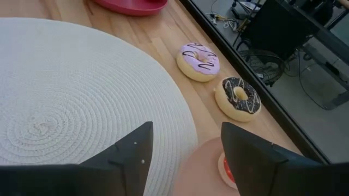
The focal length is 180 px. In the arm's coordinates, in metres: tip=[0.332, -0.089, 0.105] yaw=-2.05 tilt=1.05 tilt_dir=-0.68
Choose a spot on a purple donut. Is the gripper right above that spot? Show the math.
Purple donut: pixel (199, 60)
Spot straight below the gripper: (149, 177)
Offset right in the image: about 0.071 m
Offset up in the image: about 0.202 m
Image right, in the arm's axes = (cos(yaw), sin(yaw)) = (cos(-2.05), sin(-2.05)) = (-0.461, -0.887)
Image up, in the arm's axes = (-sin(yaw), cos(yaw)) = (0.887, -0.461)
Move = offset right * image right + offset up * image up = 0.071 * (-0.461, -0.887) + 0.202 * (0.887, -0.461) = (0.146, -0.156) m
Goal = tip + move = (0.332, -0.089) + (0.146, -0.156) = (0.478, -0.245) m
Distance to move = sqrt(0.146^2 + (-0.156)^2) = 0.214 m
Lined up (within 0.02 m)? 0.214 >= 0.02, so no
